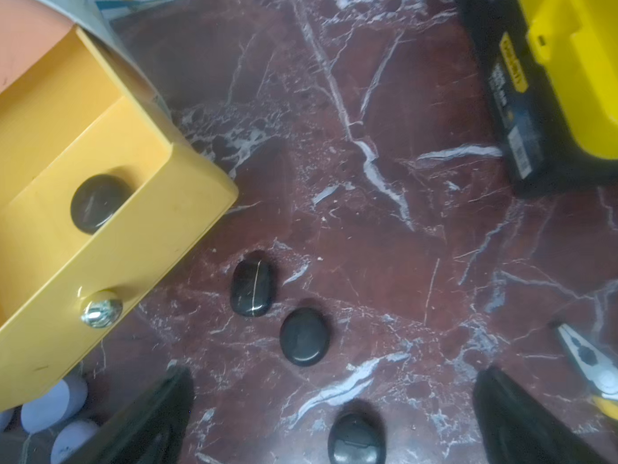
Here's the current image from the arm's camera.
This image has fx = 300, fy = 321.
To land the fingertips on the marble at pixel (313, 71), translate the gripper three centimetres left, seven centimetres up and thirty-five centimetres forward.
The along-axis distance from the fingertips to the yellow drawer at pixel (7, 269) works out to fifteen centimetres.
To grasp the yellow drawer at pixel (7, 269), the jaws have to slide left.
